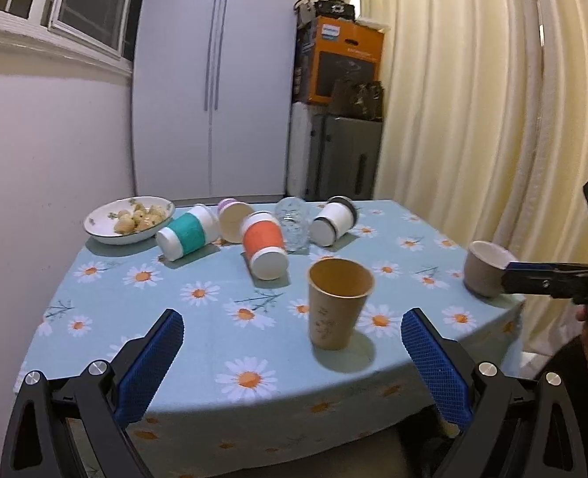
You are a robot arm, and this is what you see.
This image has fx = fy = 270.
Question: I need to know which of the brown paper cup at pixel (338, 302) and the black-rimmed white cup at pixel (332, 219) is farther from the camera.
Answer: the black-rimmed white cup

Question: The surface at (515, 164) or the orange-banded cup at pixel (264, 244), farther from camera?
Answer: the surface at (515, 164)

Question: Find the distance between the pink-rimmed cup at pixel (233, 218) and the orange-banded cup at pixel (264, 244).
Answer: ~11.7 cm

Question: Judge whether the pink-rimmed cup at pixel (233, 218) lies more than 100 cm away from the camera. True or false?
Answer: false

